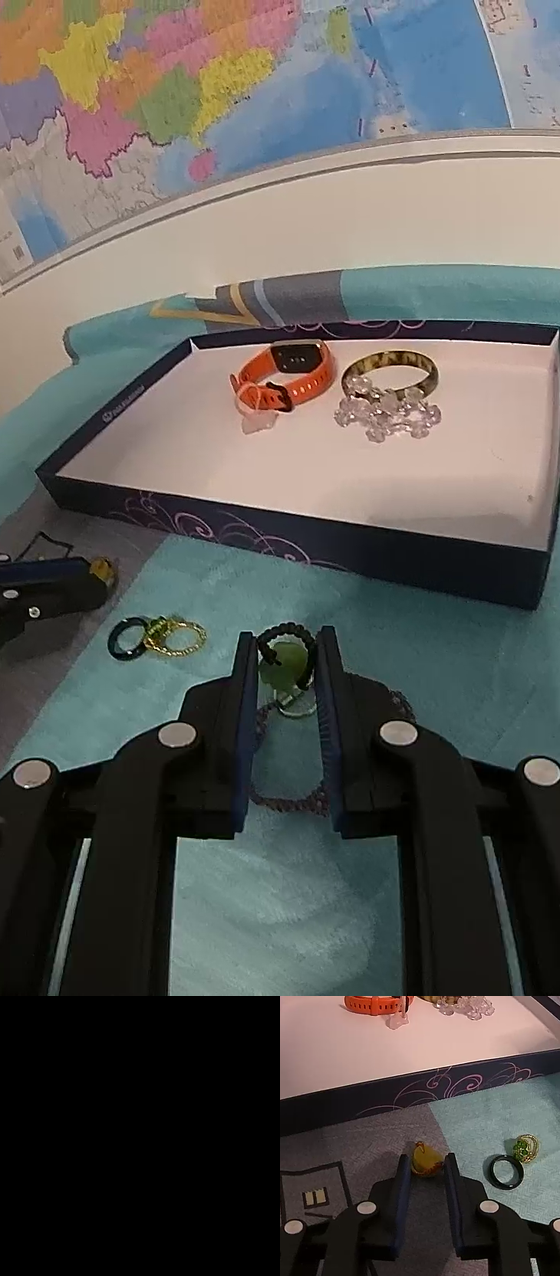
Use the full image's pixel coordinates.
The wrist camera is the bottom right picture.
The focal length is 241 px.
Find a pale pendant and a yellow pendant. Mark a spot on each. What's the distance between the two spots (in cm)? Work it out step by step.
Pale pendant: at (398, 1022), depth ≈ 20.8 cm
Yellow pendant: at (426, 1166), depth ≈ 12.3 cm
Gap across the image ≈ 10.7 cm
Depth gap = 20.8 - 12.3 = 8.5 cm
Distance = √(gap across the image² + depth gap²) = √(10.7² + 8.5²) = 13.7 cm
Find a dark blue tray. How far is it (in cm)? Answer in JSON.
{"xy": [330, 1108], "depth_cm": 12.7}
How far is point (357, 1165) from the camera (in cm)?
12.7
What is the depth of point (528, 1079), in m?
0.185
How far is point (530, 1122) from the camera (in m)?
0.158
